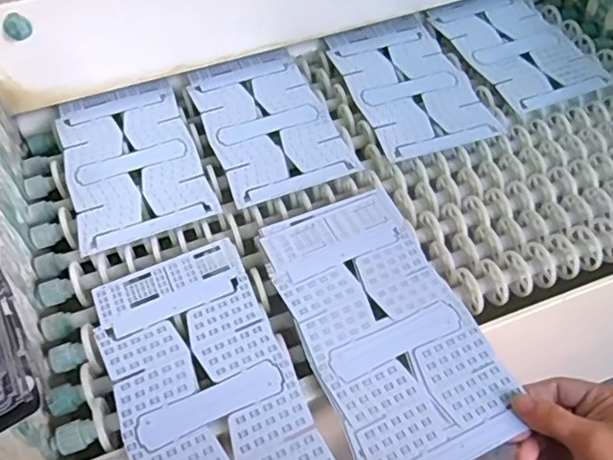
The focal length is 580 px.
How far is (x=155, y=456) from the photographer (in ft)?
1.335

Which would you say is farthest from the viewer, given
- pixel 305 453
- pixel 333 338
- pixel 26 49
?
pixel 26 49

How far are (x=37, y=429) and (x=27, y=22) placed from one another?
1.249ft

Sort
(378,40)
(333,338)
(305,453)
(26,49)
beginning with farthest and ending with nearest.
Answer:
1. (378,40)
2. (26,49)
3. (333,338)
4. (305,453)

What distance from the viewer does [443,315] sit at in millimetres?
462

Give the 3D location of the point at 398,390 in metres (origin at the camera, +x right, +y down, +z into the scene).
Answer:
(0.068, 0.119, 0.427)

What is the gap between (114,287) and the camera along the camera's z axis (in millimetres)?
501

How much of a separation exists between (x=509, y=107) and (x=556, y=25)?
0.184 meters

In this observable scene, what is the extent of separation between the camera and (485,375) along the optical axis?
0.429m

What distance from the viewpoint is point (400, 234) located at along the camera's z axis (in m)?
0.517

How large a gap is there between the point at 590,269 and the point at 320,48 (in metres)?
0.408

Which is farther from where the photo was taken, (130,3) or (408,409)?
(130,3)

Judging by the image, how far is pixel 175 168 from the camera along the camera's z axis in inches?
23.30

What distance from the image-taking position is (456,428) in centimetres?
40.6

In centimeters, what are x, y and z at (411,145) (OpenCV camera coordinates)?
(10.9, -8.7, 59.7)

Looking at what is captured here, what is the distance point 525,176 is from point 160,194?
0.360 m

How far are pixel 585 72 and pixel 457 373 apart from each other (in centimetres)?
41.8

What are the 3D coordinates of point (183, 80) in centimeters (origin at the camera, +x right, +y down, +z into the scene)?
(-14.3, -17.4, 68.9)

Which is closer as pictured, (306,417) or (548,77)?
(306,417)

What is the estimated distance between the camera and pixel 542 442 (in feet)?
1.334

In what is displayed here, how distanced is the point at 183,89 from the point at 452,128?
0.307 meters

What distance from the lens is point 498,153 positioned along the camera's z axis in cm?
60.8
